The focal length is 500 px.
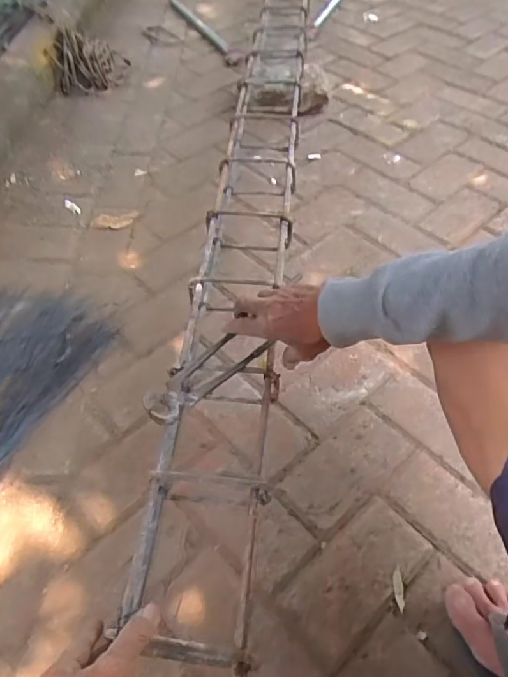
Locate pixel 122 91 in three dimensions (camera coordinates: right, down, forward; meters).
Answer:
(-0.325, -0.613, 1.230)

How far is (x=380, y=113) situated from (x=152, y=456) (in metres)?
1.03

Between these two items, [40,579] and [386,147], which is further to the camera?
[386,147]

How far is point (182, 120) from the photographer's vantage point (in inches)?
46.55

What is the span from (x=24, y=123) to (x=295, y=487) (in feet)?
3.05

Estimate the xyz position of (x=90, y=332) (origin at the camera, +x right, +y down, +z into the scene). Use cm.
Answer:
(-27.1, -1.0, 82.1)

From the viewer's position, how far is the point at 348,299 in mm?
501

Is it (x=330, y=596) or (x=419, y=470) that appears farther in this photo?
(x=419, y=470)

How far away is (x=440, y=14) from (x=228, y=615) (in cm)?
187.1

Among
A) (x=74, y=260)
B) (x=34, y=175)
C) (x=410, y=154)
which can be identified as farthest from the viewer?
(x=410, y=154)

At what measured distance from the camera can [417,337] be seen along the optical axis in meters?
0.47

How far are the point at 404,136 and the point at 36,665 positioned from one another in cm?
122.8

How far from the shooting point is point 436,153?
1.16 meters

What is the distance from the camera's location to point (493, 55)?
150.3 cm

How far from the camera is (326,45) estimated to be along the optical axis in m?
1.39

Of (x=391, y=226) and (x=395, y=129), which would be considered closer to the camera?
(x=391, y=226)

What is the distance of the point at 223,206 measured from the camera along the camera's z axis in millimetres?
1017

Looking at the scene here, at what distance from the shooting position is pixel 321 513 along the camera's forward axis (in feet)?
2.21

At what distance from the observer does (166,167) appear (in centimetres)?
108.6

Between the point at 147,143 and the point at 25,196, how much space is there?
0.30 m

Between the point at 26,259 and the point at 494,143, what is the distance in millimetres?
1091

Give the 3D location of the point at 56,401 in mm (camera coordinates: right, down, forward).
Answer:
(-297, 95, 747)

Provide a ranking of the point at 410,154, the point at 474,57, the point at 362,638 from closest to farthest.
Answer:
the point at 362,638, the point at 410,154, the point at 474,57
